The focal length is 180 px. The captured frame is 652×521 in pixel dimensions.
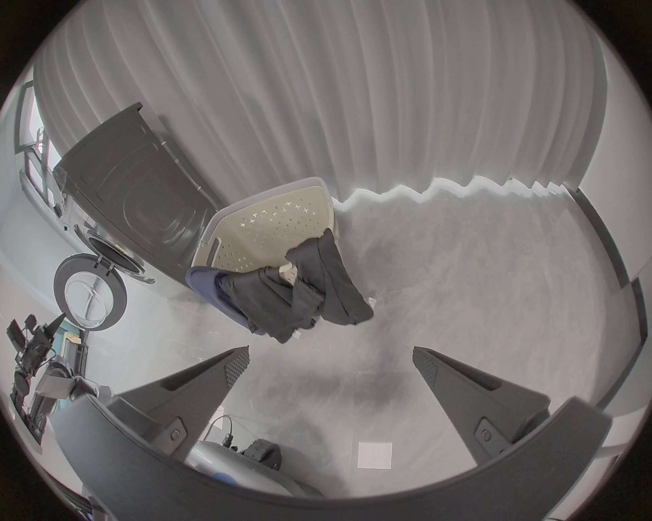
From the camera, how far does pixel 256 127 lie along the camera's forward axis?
2.067 feet

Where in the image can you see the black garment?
[305, 288]

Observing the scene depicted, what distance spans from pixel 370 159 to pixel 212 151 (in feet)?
2.46

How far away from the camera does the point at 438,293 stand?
53.1 cm

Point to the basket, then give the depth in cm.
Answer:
(271, 224), 56.4 cm

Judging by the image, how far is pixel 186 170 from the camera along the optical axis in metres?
0.59

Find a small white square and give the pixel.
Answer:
(374,455)

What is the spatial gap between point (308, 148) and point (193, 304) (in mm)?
966

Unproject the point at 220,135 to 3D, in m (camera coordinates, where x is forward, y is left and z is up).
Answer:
(0.573, 0.438, 0.520)

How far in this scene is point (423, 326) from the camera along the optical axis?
491mm

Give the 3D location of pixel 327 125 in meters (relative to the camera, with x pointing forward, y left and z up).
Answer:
(0.552, -0.006, 0.496)

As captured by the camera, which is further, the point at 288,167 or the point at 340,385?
the point at 288,167

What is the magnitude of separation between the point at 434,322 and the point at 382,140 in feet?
2.26

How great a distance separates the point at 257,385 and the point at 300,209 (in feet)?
2.01

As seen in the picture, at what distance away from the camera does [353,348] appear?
51.6 cm

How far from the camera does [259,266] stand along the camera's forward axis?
0.68 meters

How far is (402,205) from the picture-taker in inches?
30.88

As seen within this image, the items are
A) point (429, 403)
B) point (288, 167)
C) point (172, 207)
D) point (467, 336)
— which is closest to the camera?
point (429, 403)

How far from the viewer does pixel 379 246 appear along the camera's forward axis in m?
0.69

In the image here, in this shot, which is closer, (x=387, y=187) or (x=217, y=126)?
(x=217, y=126)
